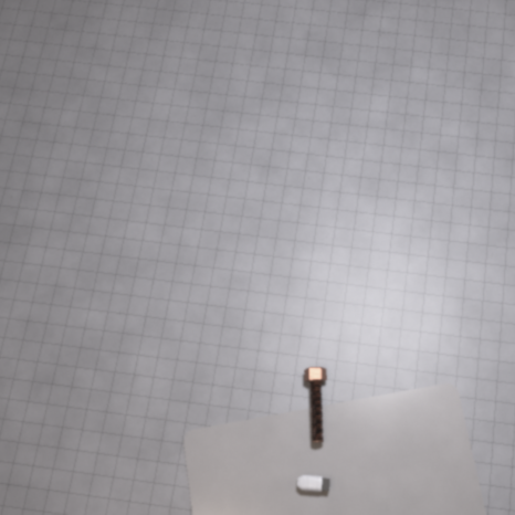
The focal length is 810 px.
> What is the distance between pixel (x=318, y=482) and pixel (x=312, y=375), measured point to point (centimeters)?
13.0
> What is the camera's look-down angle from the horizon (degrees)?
72
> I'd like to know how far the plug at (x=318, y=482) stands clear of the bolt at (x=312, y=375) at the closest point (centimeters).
4.0
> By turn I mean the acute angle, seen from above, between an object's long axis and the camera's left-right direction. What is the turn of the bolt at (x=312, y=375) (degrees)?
89
